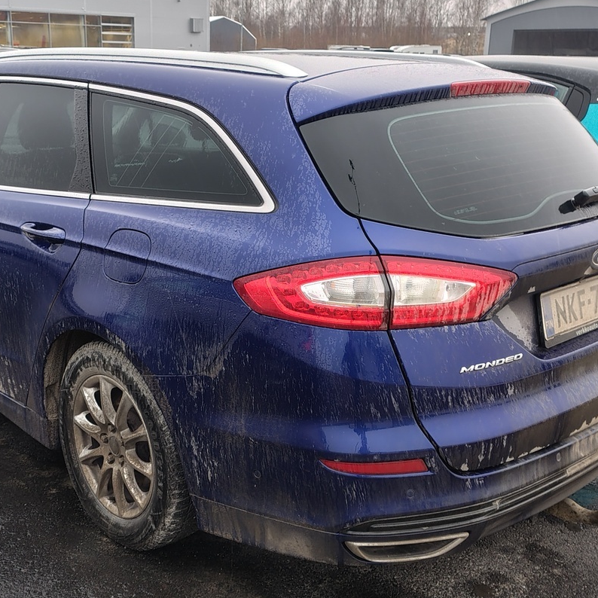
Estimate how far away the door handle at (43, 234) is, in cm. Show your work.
Edge pixels: (20, 230), (66, 235)
Physical size ~ 13.9 cm
Apparent size = sqrt((66 - 20)**2 + (235 - 230)**2) = 46 px
Focal length ~ 780 px
Depth = focal length * physical size / apparent size = 780 * 13.9 / 46 = 235.7 cm
